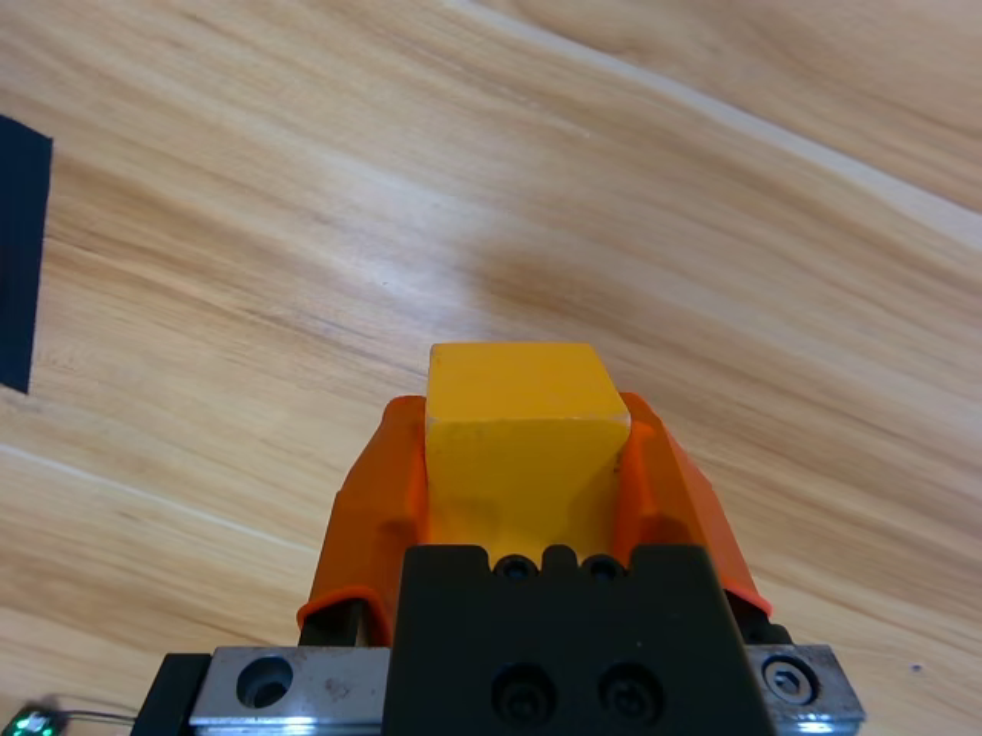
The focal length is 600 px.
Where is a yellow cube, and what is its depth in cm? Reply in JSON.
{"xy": [527, 417], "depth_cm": 11.9}
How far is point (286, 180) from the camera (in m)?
0.203
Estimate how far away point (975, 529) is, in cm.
24.1
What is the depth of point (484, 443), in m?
0.120
